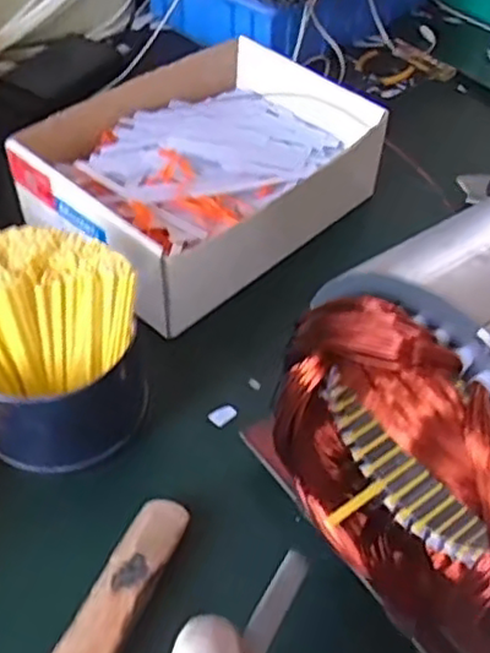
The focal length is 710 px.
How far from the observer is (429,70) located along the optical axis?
75.5cm

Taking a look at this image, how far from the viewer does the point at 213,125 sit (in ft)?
1.907

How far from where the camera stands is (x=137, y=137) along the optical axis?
561mm

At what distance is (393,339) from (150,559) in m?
0.202

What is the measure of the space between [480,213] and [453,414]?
126 millimetres

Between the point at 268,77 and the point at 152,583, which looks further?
the point at 268,77

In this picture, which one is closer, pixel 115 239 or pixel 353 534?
pixel 353 534

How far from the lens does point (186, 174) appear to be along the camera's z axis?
0.537 meters

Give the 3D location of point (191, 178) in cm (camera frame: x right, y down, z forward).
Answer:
(-4.0, -11.1, 53.6)

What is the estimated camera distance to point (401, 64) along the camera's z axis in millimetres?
769

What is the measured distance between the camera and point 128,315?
40.6cm

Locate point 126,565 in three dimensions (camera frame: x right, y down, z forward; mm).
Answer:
(-60, 123, 374)

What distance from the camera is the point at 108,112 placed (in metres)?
0.575

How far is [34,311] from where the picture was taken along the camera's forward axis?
397 mm

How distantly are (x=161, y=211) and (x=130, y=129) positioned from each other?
106mm

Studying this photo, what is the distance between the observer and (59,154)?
0.546 m

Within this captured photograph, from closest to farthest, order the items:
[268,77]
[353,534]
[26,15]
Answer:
[353,534]
[268,77]
[26,15]

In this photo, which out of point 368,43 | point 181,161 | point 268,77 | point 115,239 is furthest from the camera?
point 368,43

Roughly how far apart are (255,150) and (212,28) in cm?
24.5

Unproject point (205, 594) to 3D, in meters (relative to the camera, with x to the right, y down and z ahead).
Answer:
(-0.022, 0.153, 0.412)

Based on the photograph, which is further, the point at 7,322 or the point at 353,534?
the point at 7,322

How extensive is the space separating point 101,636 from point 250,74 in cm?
47.1

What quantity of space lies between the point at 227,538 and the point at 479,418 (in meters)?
0.228
